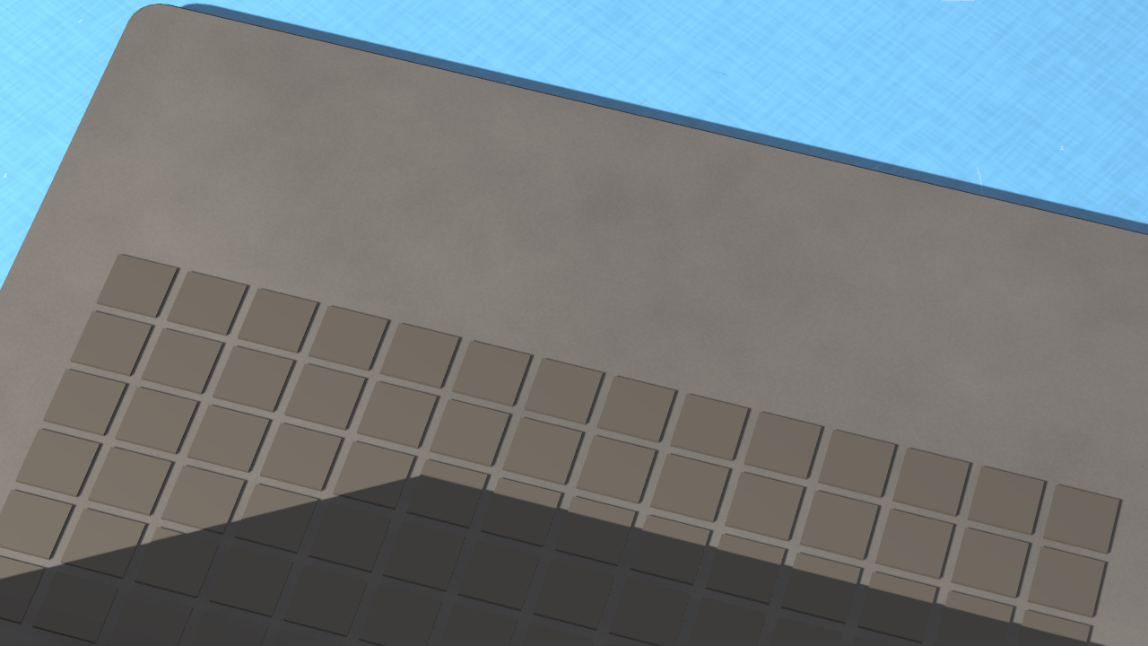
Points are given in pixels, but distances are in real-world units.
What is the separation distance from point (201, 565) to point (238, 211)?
4.32 inches

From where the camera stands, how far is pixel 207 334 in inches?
35.55

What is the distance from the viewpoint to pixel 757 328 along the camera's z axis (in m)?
0.908

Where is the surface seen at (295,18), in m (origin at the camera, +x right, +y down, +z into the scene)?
(-0.077, -0.084, 0.982)

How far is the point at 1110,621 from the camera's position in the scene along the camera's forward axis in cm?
85.9

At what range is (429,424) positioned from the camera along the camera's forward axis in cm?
88.8

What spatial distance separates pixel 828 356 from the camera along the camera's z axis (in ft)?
2.964

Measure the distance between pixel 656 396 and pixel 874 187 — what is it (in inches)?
3.56

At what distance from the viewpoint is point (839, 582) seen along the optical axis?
86.2 centimetres

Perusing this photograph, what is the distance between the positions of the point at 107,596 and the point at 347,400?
0.081 metres

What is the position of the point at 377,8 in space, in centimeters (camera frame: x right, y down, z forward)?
(-5.5, -8.7, 98.5)

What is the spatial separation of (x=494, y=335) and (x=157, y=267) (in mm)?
89

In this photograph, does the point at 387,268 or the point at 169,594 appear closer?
the point at 169,594

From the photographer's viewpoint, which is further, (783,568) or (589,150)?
(589,150)

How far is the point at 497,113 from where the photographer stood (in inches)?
37.32

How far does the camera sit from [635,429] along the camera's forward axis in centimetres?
88.8

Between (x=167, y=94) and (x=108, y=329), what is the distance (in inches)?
3.12

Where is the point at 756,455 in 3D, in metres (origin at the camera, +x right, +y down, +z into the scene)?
(0.045, 0.033, 0.884)

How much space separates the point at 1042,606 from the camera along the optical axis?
86.1 centimetres

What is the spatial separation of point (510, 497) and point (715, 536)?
0.168 feet
